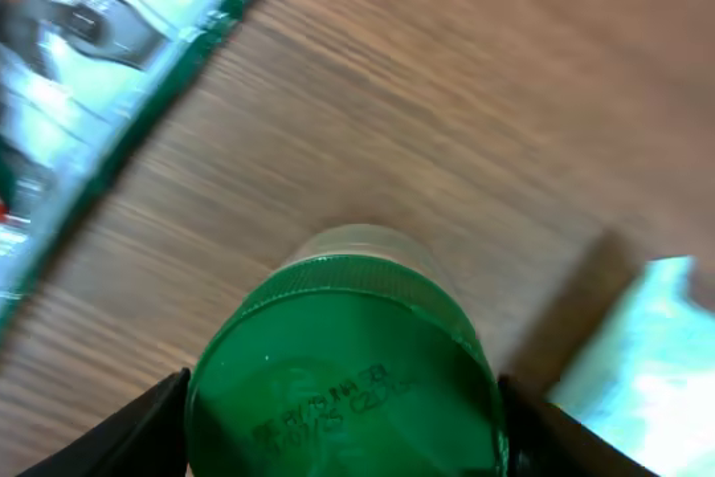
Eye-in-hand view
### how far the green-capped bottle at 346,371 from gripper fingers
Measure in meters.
0.02

